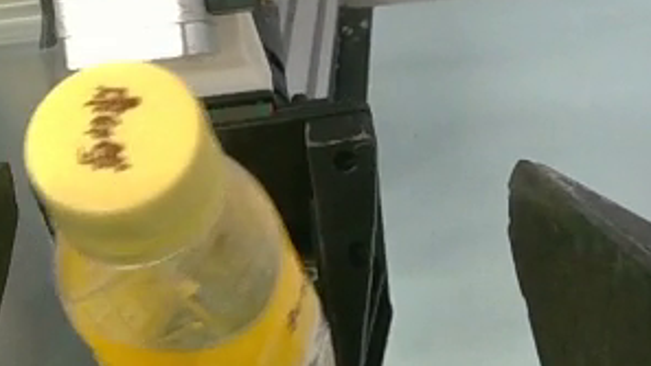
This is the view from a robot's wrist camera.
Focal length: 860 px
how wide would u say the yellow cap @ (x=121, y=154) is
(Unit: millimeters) 29 mm
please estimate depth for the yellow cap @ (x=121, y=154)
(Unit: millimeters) 136 mm
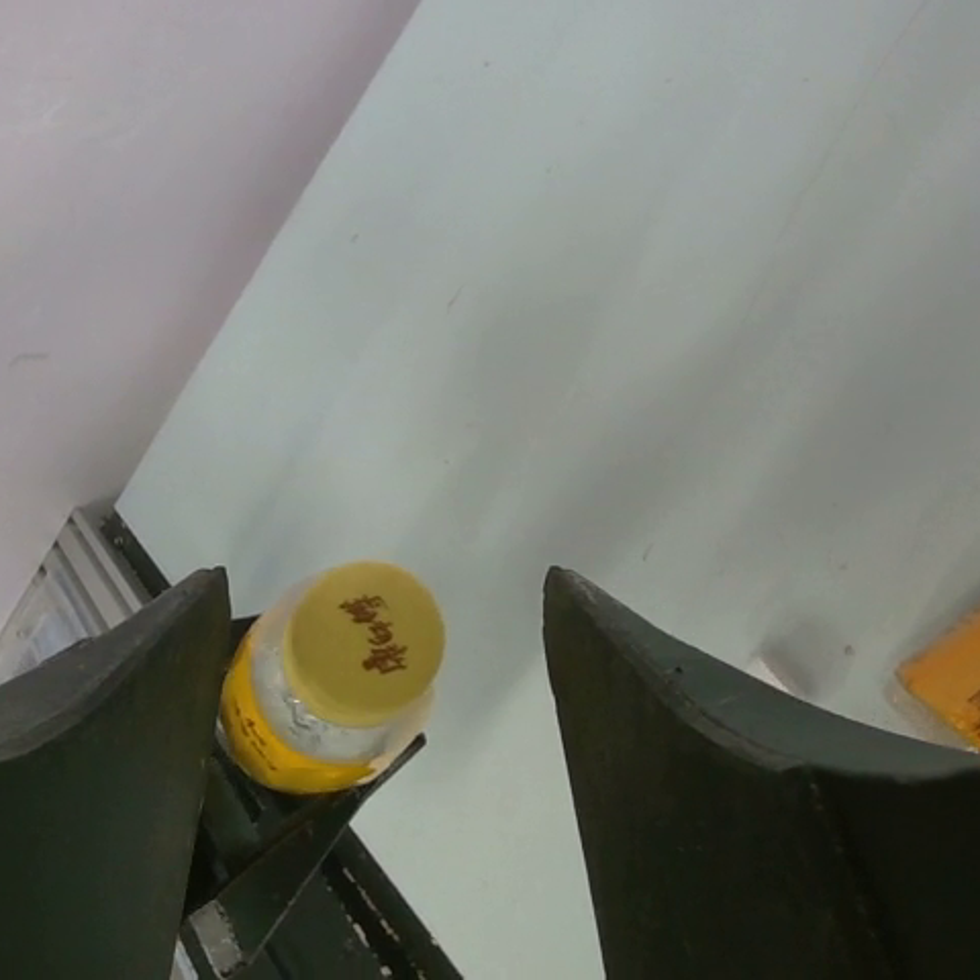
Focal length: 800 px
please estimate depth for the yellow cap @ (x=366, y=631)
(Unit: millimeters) 151 mm
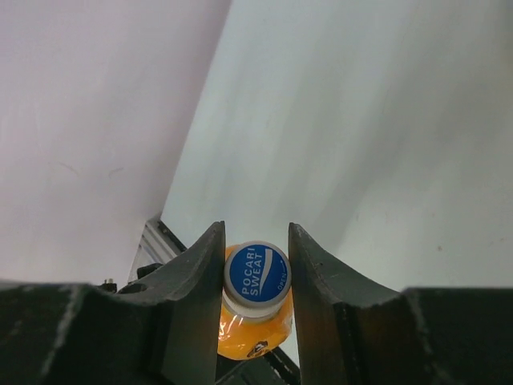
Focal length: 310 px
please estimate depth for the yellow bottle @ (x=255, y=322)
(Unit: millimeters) 140 mm
